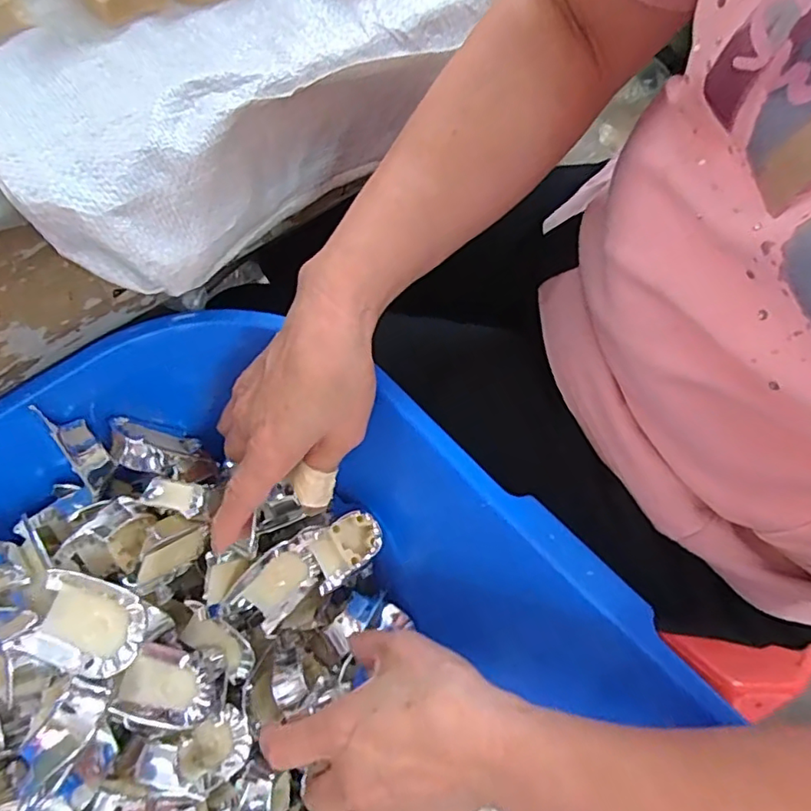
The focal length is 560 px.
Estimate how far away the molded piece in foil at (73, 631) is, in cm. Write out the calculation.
Opposite edges: (45, 583), (147, 626)
Real span: about 5.4 cm
Span in pixels = sqrt((147 - 45)^2 + (626 - 583)^2) = 111 px
Depth = focal length * real span / span in pixels = 560 * 5.4 / 111 = 27.2 cm
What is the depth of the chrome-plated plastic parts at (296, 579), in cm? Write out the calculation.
Opposite edges: (227, 619), (373, 518)
Real span: about 10.7 cm
Span in pixels = sqrt((373 - 227)^2 + (619 - 518)^2) = 178 px
Depth = focal length * real span / span in pixels = 560 * 10.7 / 178 = 33.7 cm
